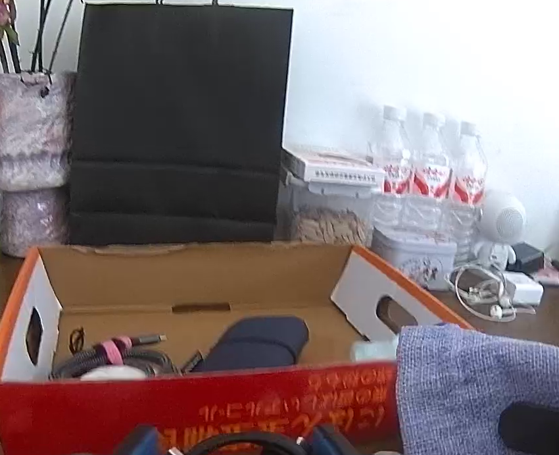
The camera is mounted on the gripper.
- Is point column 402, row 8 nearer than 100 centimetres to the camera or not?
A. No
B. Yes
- B. Yes
